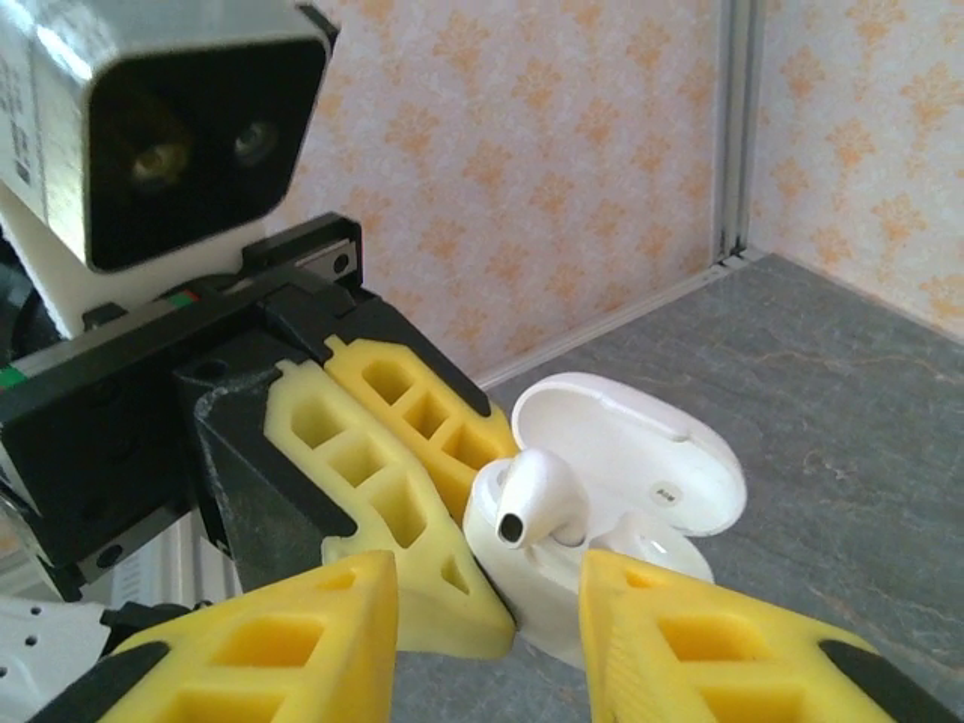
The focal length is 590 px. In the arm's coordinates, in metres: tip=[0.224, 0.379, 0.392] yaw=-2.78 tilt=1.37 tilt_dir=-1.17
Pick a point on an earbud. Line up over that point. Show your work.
Earbud: at (539, 494)
Spot straight below the gripper: (506, 621)
Gap right in the picture ≈ 0.010 m
Gap up in the picture ≈ 0.008 m
Picture right, in the arm's axes = (cos(yaw), sin(yaw)) = (cos(-2.78), sin(-2.78)) = (-0.935, -0.354)
Picture up, in the arm's axes = (-sin(yaw), cos(yaw)) = (0.354, -0.935)
Move = gap right · picture right + gap up · picture up = 0.010 · (-0.935, -0.354) + 0.008 · (0.354, -0.935) = (-0.007, -0.011) m
Goal = tip + move = (0.224, 0.379) + (-0.007, -0.011) = (0.217, 0.368) m
Distance to move = √((-0.007)² + (-0.011)²) = 0.013 m
Lined up before moving (within 0.02 m)? 0.013 < 0.02, so yes
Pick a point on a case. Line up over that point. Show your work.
Case: at (527, 588)
Spot straight below the gripper: (506, 621)
Gap right in the picture ≈ 0.005 m
Gap up in the picture ≈ 0.004 m
Picture right, in the arm's axes = (cos(yaw), sin(yaw)) = (cos(-2.78), sin(-2.78)) = (-0.935, -0.354)
Picture up, in the arm's axes = (-sin(yaw), cos(yaw)) = (0.354, -0.935)
Move = gap right · picture right + gap up · picture up = 0.005 · (-0.935, -0.354) + 0.004 · (0.354, -0.935) = (-0.003, -0.006) m
Goal = tip + move = (0.224, 0.379) + (-0.003, -0.006) = (0.221, 0.373) m
Distance to move = √((-0.003)² + (-0.006)²) = 0.007 m
Lined up before moving (within 0.02 m)? 0.007 < 0.02, so yes
